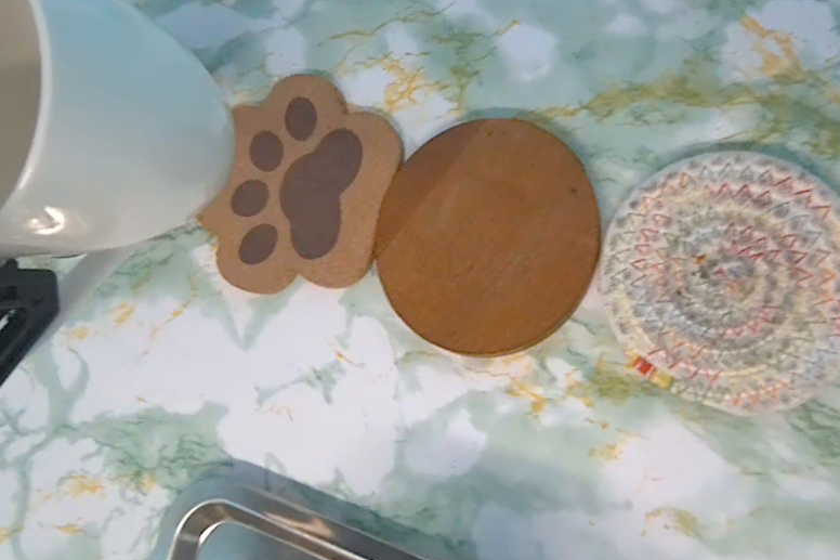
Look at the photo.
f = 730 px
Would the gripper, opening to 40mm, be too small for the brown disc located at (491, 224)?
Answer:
yes
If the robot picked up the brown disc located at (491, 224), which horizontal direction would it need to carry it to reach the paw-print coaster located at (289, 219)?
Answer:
left
